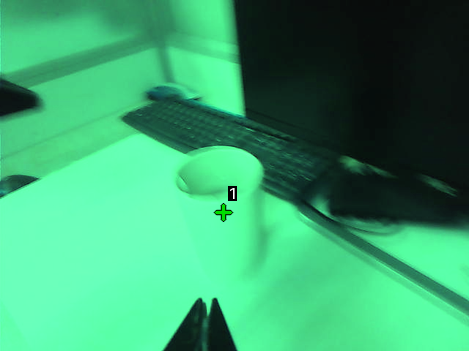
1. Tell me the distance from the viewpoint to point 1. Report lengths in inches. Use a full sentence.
Point 1 appears at a camera distance of 11.1 in.
